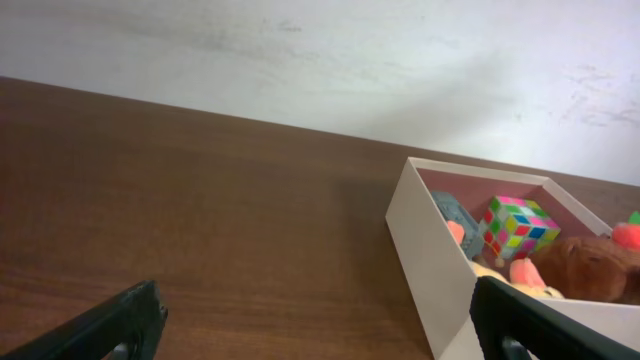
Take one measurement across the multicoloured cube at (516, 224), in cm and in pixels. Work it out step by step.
Physical size ~ 8.1 cm
Edge pixels: (491, 248), (538, 205)
Apparent size = sqrt((538 - 491)**2 + (248 - 205)**2) = 64 px
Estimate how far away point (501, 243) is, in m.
0.390
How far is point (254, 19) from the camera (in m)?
0.525
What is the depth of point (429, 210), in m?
0.313
